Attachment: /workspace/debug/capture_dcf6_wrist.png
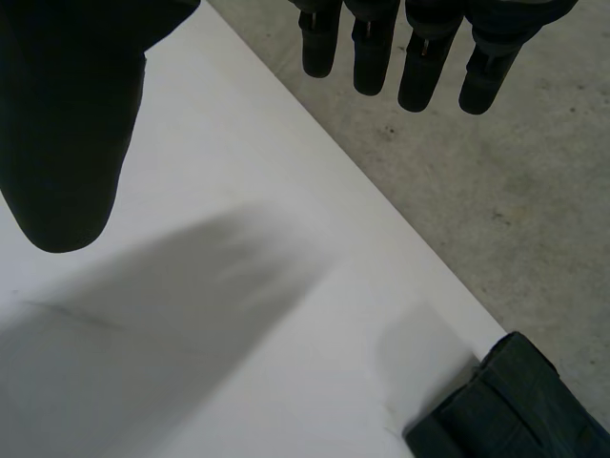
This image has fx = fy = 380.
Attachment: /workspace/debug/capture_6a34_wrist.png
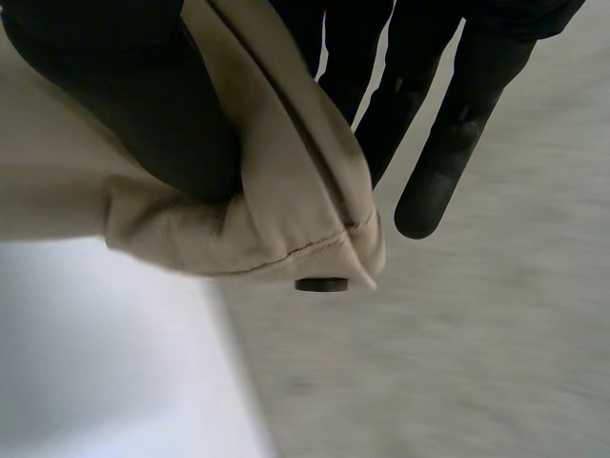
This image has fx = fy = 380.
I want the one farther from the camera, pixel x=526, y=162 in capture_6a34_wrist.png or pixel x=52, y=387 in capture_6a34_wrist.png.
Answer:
pixel x=526, y=162 in capture_6a34_wrist.png
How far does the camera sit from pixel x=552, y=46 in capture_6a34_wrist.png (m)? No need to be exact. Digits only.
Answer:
0.50
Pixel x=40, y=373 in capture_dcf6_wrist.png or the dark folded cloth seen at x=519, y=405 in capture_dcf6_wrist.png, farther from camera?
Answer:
dark folded cloth seen at x=519, y=405 in capture_dcf6_wrist.png
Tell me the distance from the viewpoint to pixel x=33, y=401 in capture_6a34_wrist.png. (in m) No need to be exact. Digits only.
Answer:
0.25
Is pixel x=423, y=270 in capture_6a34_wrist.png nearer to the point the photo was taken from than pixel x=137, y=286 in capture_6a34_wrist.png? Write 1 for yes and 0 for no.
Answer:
0
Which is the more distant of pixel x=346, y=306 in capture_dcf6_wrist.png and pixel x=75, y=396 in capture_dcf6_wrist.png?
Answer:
pixel x=346, y=306 in capture_dcf6_wrist.png
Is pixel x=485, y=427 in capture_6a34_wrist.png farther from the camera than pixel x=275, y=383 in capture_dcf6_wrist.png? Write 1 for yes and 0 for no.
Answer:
1
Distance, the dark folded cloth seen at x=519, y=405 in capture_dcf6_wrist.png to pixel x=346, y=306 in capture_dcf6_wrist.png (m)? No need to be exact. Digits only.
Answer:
0.15
